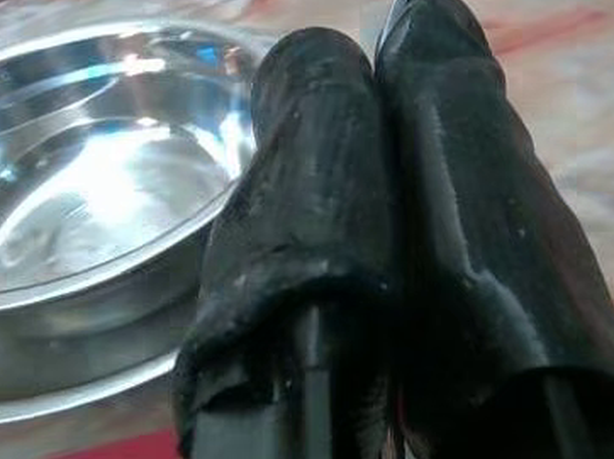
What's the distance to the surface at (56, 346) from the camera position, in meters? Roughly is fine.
0.19 meters
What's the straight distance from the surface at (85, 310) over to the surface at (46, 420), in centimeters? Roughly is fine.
5 centimeters
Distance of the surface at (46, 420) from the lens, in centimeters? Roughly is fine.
23 centimeters
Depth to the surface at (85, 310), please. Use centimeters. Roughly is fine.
19 centimeters
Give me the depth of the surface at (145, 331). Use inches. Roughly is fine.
8 inches
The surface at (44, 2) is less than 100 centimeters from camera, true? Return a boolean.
True
